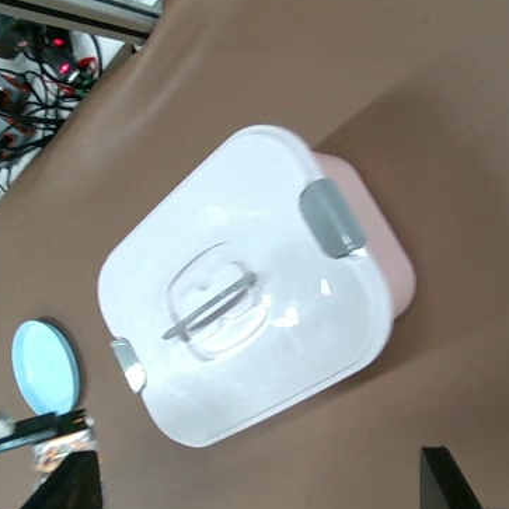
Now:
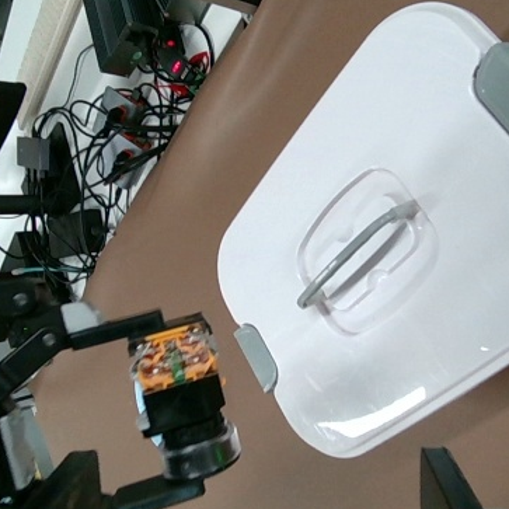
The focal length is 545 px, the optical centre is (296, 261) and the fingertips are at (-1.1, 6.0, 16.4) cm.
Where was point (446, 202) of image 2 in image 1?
[276, 280]
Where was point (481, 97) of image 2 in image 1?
[302, 214]
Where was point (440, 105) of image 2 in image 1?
[275, 209]
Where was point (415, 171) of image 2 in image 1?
[256, 252]
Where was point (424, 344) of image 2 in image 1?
[255, 375]
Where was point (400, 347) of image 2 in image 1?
[238, 375]
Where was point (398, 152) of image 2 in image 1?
[245, 234]
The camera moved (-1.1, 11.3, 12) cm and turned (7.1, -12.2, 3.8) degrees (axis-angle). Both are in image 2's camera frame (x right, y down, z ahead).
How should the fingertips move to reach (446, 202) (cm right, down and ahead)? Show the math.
Same point in image 1: (276, 280)
Lens distortion: small
Corrected for the turn = (276, 280) rotated by (-7.1, 12.2, -3.8) degrees = (397, 347)
Disparity in y = 347 - 202 = 145 px
Pixels from centre = 347 - 261 = 86 px
Depth = (focal length * move down - pixels from centre * move ahead) / disparity = (545 * 11.3 - 86 * 12) / 145 = (6158.5 - 1032) / 145 = 5126.5 / 145 = 35.4 cm
Right of the camera = (x - centre x) * depth / focal length = (446 - 296) * 35.4 / 545 = 9.7 cm
Down from the camera = (y - centre y) * depth / focal length = (202 - 261) * 35.4 / 545 = -3.8 cm
From the fingertips = (right, down, depth) - fingertips = (9.7, -3.8, 35.4) - (-1.1, 6.0, 16.4) = (10.8, -9.8, 19.0) cm
Would the fingertips close on that exact spot? no
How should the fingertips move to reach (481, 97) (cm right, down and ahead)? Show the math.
Same point in image 1: (302, 214)
Lens distortion: small
Corrected for the turn = (302, 214) rotated by (-7.1, 12.2, -3.8) degrees = (419, 277)
Disparity in y = 277 - 97 = 180 px
Pixels from centre = 277 - 261 = 16 px
Depth = (focal length * move down - pixels from centre * move ahead) / disparity = (545 * 11.3 - 16 * 12) / 180 = (6158.5 - 192) / 180 = 5966.5 / 180 = 33.1 cm
Right of the camera ~ 11.4 cm
Down from the camera ~ -10.1 cm
From the fingertips = (right, down, depth) - fingertips = (11.4, -10.1, 33.1) - (-1.1, 6.0, 16.4) = (12.5, -16.1, 16.7) cm
Would the fingertips close on that exact spot? no
